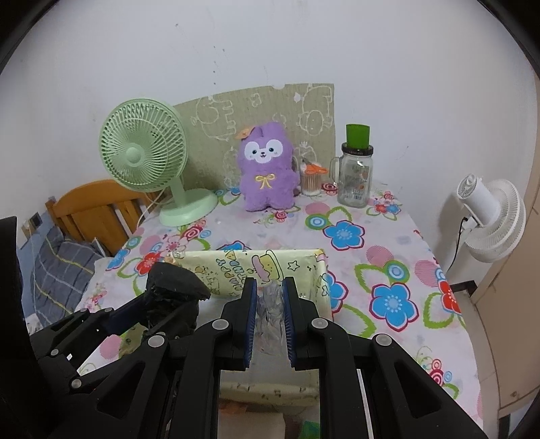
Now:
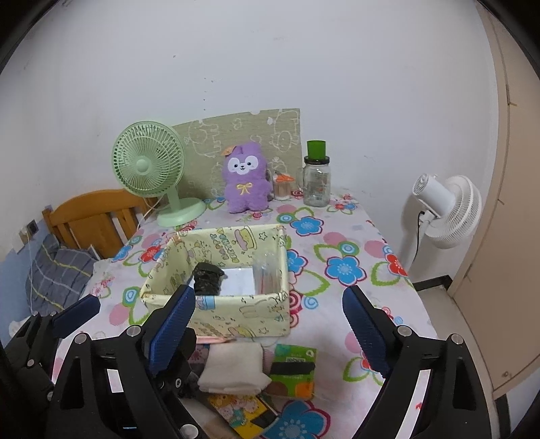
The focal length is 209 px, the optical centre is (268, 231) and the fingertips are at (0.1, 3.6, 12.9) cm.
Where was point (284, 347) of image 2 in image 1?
[313, 426]
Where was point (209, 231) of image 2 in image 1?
[215, 254]
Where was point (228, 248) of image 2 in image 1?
[242, 277]
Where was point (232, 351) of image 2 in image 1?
[248, 429]
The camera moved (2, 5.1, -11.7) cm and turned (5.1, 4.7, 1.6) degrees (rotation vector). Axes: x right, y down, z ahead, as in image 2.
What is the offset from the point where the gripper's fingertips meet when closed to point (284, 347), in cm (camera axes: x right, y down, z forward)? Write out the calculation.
In image 1: (313, 426)
Lens distortion: too large to triangulate
Depth ≈ 23.4 cm
Right of the camera ≈ 2.0 cm
Down from the camera ≈ 14.6 cm
From the fingertips = (right, down, depth) − fingertips = (2.0, 14.6, 23.4) − (0.1, 3.6, 12.9) = (1.9, 11.0, 10.5) cm
Would the fingertips close on that exact spot? no
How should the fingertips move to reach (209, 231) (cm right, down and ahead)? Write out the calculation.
In image 1: (215, 254)
Lens distortion: small
Corrected for the turn = (215, 254) rotated by (-5.1, -4.7, -1.6) degrees = (196, 276)
Shift in y = 276 − 231 = 45 px
Pixels from centre = 276 − 231 = 45 px
Depth = (focal length × move down − pixels from centre × move ahead) ÷ shift = (209 × 5.1 − 45 × (-11.7)) ÷ 45 = (1065.9 − (-526.5)) ÷ 45 = 1592.4 ÷ 45 = 35.4 cm
Right of the camera ≈ -10.3 cm
Down from the camera ≈ 0.0 cm
From the fingertips = (right, down, depth) − fingertips = (-10.3, 0.0, 35.4) − (0.1, 3.6, 12.9) = (-10.4, -3.6, 22.5) cm
Would the fingertips close on that exact spot? no
